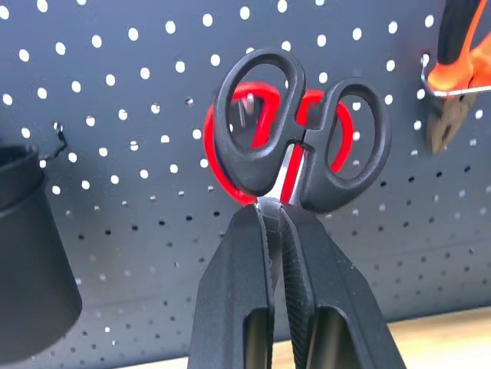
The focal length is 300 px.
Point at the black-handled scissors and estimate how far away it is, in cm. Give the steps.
Pixel: (253, 168)
Edges: (215, 103), (383, 165)
Size in the image = sqrt((383 - 215)^2 + (165 - 103)^2) = 179 px
Real size: about 6.4 cm
Depth = focal length * real size / size in the image = 300 * 6.4 / 179 = 10.7 cm
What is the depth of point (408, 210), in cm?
25.3
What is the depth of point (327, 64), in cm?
19.2
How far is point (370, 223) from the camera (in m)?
0.26
